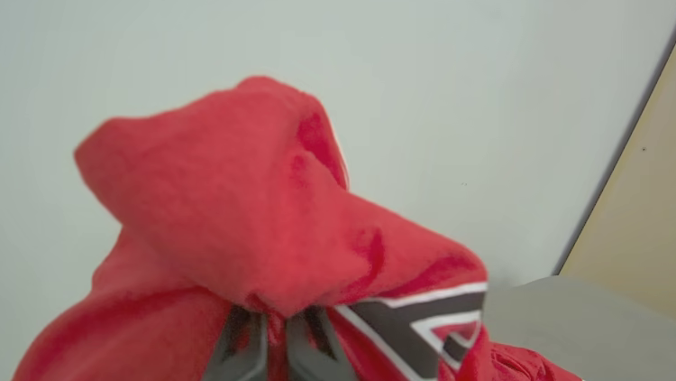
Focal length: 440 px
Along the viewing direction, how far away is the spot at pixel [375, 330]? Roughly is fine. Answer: roughly 100mm
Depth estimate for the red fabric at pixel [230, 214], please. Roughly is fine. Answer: roughly 92mm
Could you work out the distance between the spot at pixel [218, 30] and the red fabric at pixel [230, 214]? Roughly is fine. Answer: roughly 457mm
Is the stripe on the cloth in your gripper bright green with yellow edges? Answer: No, it's dark gray with white edges.
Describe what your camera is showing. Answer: A gripper holds up a bunched red cloth with a dark gray and white patterned stripe in front of a plain pale surface, with a beige panel at the right edge.
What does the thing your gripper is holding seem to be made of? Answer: It seems to be made of soft fabric.
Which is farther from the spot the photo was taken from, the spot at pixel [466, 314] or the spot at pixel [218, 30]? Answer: the spot at pixel [218, 30]
